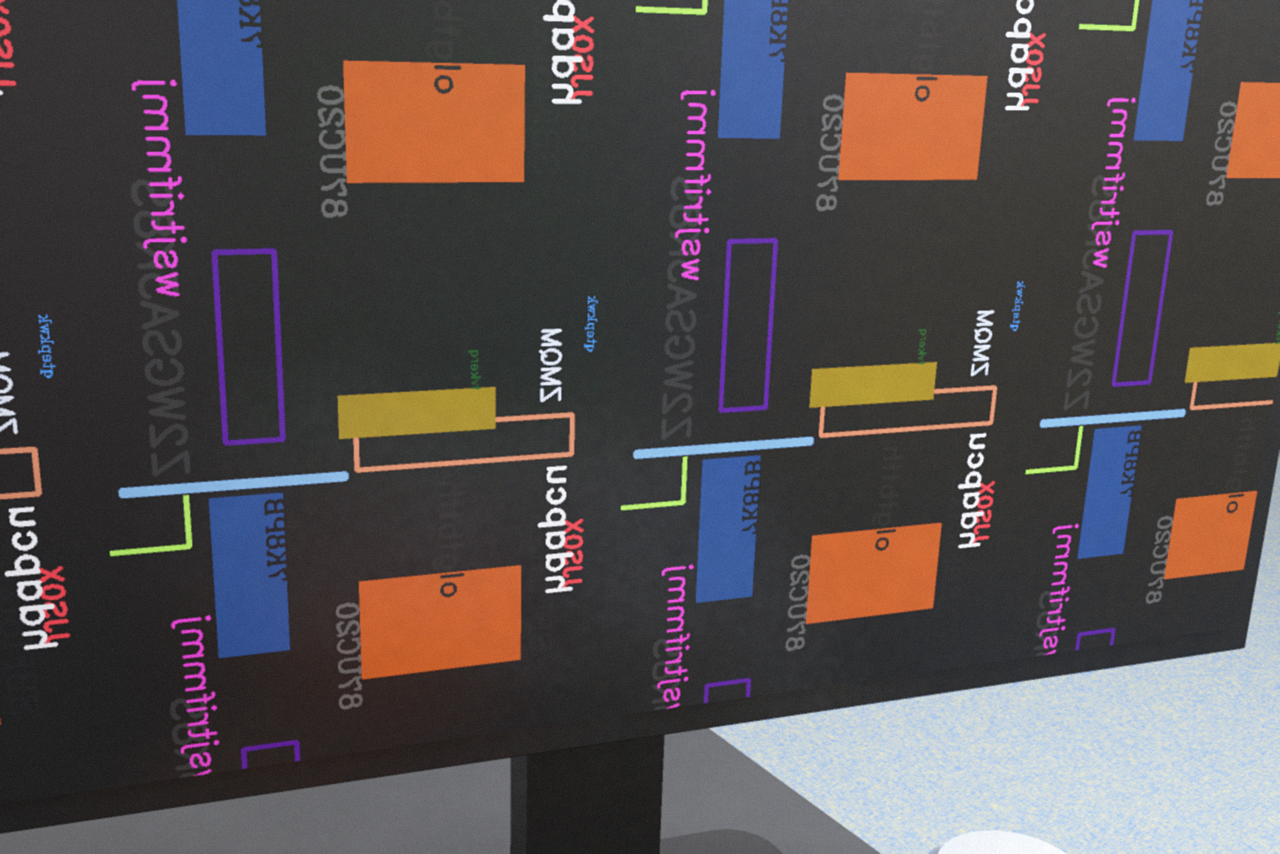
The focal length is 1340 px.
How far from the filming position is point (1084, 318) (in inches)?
20.34

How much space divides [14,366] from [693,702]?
264 mm

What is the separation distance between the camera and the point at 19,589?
41.2 centimetres

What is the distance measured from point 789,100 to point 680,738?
40.2 centimetres

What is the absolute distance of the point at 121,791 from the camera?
1.449ft

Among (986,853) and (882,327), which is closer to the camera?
(986,853)

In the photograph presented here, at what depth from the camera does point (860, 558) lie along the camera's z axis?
20.20 inches

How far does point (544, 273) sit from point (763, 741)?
6.881 ft

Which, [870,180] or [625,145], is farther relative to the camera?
[870,180]

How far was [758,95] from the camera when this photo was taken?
44.7cm

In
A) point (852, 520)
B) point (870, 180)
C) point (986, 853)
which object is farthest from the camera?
point (852, 520)

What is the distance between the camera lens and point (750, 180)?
0.454 m

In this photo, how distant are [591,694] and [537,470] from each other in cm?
9.1

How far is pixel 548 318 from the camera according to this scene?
0.444 metres

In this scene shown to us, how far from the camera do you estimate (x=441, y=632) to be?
463mm

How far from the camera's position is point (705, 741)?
73.4 cm

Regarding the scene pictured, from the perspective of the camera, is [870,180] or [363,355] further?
[870,180]

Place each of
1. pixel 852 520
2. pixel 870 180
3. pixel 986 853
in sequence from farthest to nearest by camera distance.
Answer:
pixel 852 520, pixel 870 180, pixel 986 853

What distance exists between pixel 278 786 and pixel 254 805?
0.221m

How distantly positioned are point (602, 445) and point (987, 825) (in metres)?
1.932

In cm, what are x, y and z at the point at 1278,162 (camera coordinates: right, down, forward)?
(25.2, -10.4, 52.6)

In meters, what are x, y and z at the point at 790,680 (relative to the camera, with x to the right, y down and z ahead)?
(0.058, 0.098, 0.518)

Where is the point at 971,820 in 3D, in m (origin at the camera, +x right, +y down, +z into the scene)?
(0.547, 0.649, 2.202)
